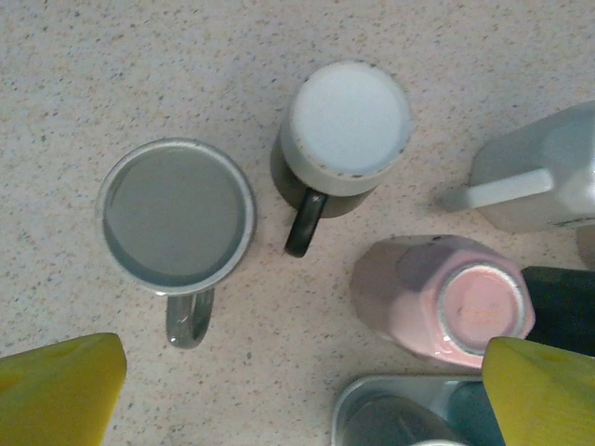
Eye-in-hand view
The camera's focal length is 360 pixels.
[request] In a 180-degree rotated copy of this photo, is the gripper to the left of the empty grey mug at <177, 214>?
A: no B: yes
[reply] B
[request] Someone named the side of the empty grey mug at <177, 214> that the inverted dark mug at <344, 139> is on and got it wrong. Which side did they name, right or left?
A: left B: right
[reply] A
